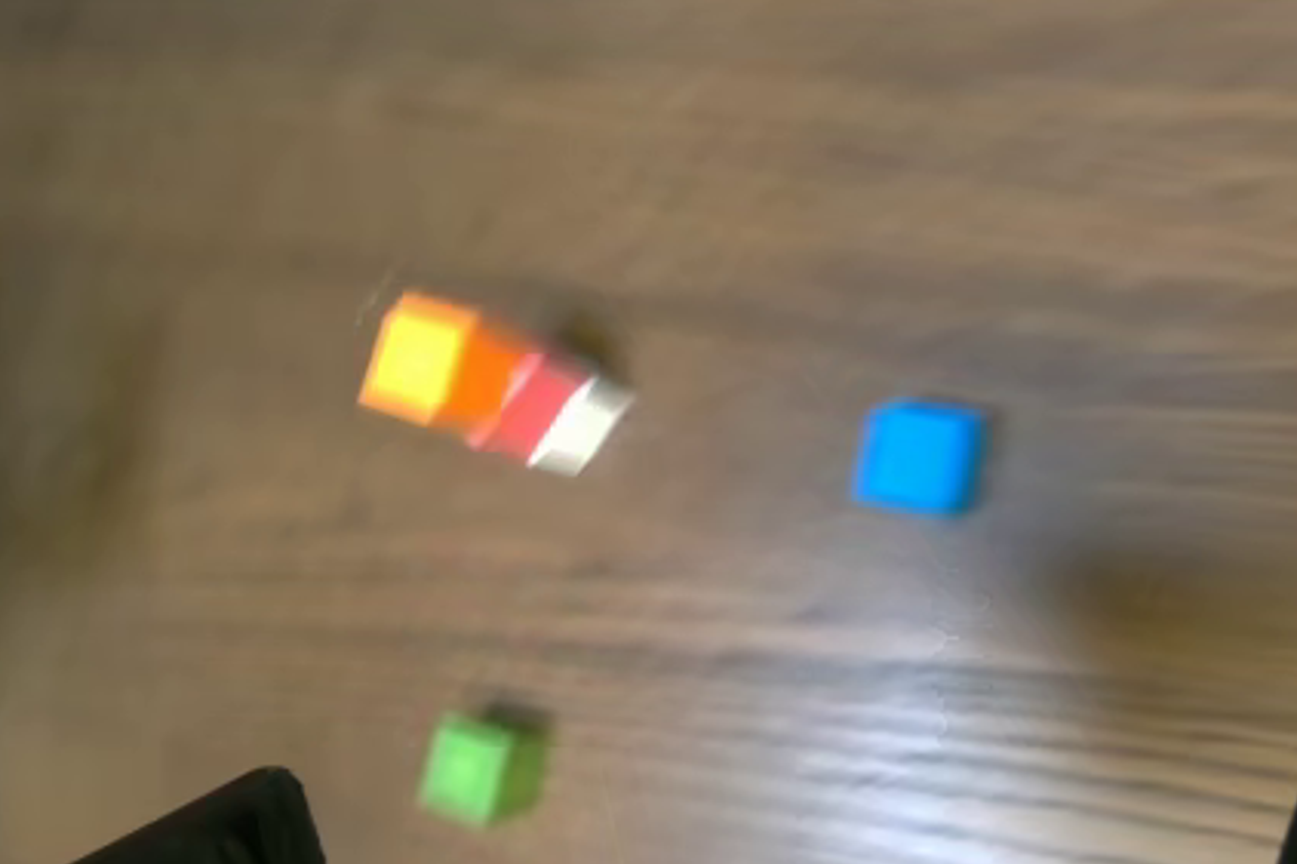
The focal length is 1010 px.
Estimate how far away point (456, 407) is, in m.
0.288
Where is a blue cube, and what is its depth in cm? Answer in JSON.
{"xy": [923, 435], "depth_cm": 28.8}
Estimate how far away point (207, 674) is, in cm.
38.3
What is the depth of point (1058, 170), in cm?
30.5
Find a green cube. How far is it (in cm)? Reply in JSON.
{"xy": [484, 754], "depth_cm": 32.1}
